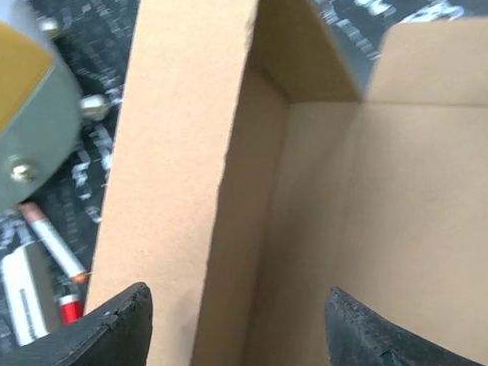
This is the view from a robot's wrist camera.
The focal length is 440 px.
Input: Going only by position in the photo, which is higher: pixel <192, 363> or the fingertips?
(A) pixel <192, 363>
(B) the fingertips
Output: B
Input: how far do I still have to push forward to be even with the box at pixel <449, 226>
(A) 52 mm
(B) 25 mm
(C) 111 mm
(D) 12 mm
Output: C
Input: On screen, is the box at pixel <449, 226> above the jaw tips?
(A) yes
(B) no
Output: A
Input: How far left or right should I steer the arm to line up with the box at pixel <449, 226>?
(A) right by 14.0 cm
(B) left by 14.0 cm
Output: A
